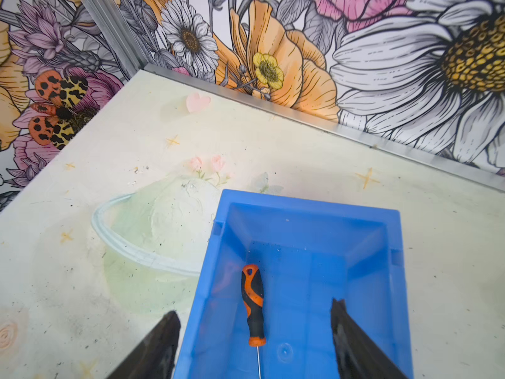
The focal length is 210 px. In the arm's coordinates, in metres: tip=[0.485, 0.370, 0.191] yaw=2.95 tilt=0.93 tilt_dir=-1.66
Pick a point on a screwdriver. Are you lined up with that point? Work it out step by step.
Screwdriver: at (252, 287)
Where the gripper would land, going straight down: (274, 313)
Gap right in the picture ≈ -0.023 m
Gap up in the picture ≈ 0.026 m
Picture right, in the arm's axes = (cos(yaw), sin(yaw)) = (cos(2.95), sin(2.95)) = (-0.982, 0.190)
Picture up, in the arm's axes = (-sin(yaw), cos(yaw)) = (-0.190, -0.982)
Move = gap right × picture right + gap up × picture up = -0.023 × (-0.982, 0.190) + 0.026 × (-0.190, -0.982) = (0.018, -0.030) m
New position = tip + move = (0.485, 0.370) + (0.018, -0.030) = (0.503, 0.340) m
Length of the move = √(0.018² + (-0.030)²) = 0.035 m
Lined up (within 0.02 m)? 0.035 ≥ 0.02, so no
